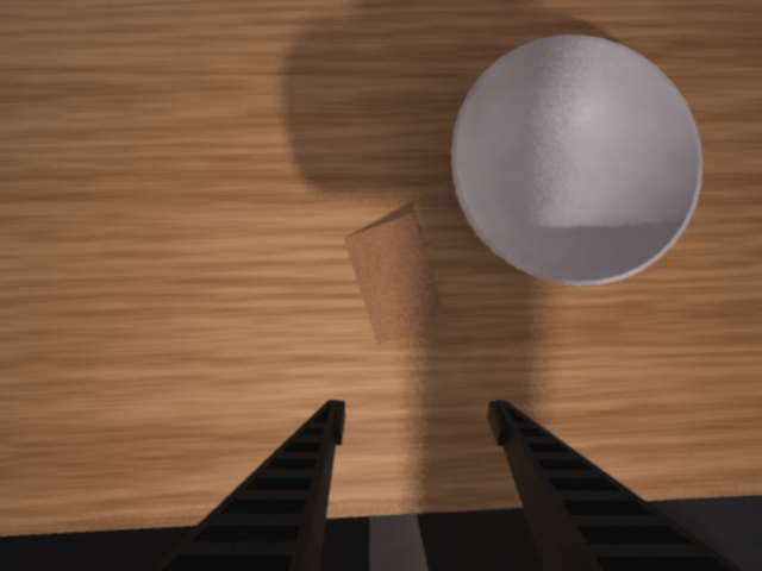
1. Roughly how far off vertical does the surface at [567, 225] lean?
81°
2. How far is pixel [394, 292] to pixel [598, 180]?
19.1 centimeters
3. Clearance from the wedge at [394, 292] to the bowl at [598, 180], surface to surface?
3.7 centimeters
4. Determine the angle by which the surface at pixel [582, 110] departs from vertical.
46°
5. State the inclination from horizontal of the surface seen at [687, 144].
75°
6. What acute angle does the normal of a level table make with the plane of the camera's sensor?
87°
